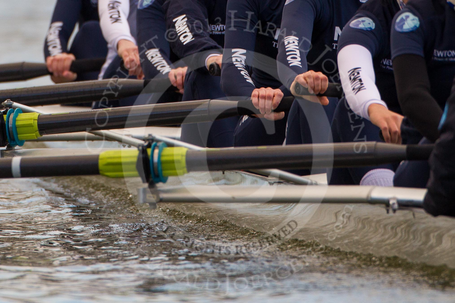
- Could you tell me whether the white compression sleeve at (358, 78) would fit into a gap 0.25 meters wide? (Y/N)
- Y.
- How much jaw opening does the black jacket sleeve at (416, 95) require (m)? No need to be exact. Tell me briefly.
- Just about 0.1 meters.
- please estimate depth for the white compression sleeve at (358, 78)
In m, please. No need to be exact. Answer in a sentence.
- It's roughly 2.8 meters from the lens.
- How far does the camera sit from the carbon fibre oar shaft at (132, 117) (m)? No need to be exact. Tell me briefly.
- 3.0 meters.
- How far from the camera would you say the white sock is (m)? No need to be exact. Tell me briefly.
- 2.8 meters from the camera.
